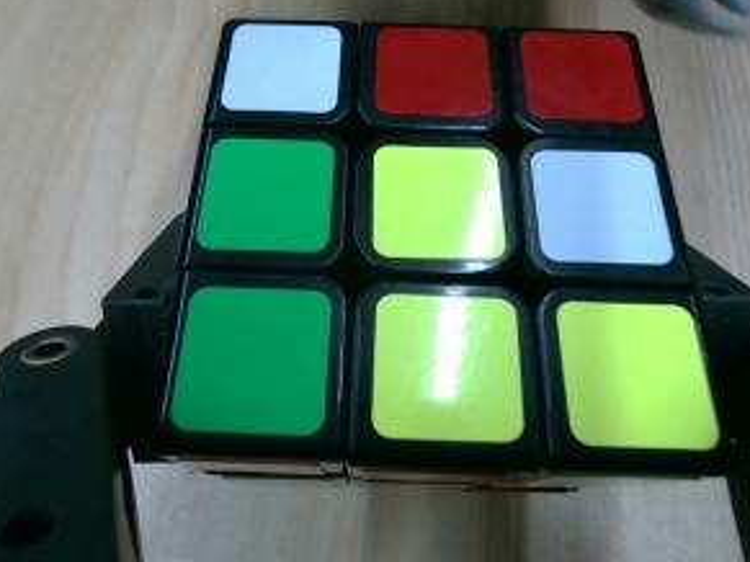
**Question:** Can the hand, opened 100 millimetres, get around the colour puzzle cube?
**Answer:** yes

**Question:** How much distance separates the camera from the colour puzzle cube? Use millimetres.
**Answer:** roughly 71 millimetres

